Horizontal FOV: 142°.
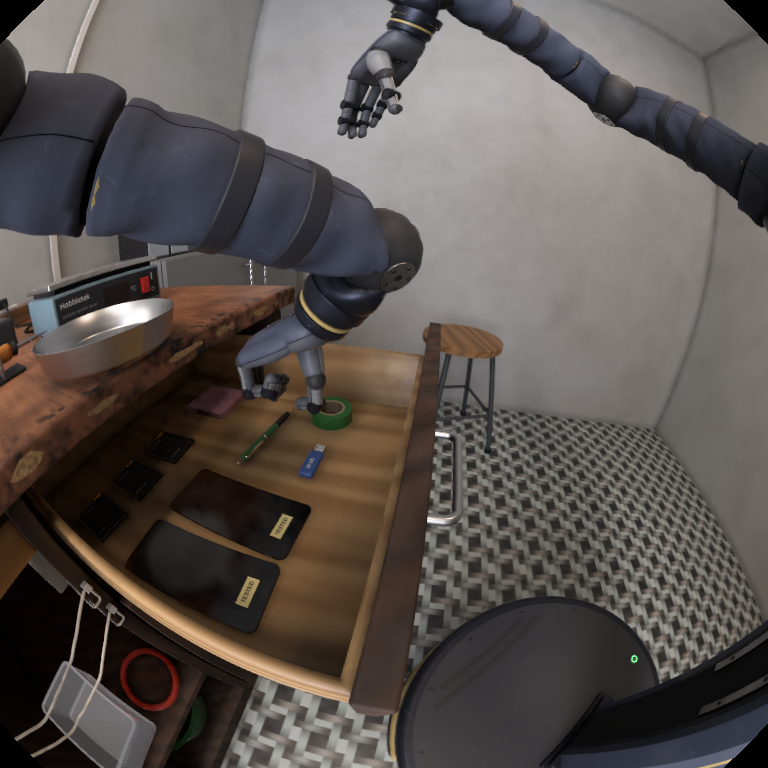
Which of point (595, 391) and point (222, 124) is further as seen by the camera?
point (595, 391)

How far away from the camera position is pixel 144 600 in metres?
0.110

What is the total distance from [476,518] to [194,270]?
46.51 inches

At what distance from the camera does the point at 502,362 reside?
149.0 centimetres

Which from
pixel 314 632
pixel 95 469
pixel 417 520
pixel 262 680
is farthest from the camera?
pixel 262 680

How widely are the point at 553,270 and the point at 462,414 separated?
84.7 centimetres

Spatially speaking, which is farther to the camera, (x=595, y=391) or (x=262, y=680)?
(x=595, y=391)

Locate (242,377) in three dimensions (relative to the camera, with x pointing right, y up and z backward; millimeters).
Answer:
(-146, 7, -296)

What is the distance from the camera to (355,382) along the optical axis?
0.491 m

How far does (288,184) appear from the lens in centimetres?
12.9

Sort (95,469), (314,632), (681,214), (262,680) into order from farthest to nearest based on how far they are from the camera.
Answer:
(681,214)
(262,680)
(95,469)
(314,632)

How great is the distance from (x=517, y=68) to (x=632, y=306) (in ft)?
4.319

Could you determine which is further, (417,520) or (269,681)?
(269,681)

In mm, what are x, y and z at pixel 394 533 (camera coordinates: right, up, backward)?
(5, -69, -131)

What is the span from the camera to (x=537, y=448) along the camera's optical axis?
131.2 cm

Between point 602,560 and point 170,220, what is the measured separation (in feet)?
4.143

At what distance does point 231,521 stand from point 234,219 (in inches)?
10.98

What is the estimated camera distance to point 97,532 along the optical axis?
0.673 ft

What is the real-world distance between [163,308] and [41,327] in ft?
0.789

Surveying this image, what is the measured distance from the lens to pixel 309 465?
1.147 ft

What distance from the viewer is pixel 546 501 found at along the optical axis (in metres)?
1.019

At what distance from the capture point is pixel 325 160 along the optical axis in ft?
3.876

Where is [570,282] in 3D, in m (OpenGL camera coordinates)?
(0.891, 0.485, -1.236)
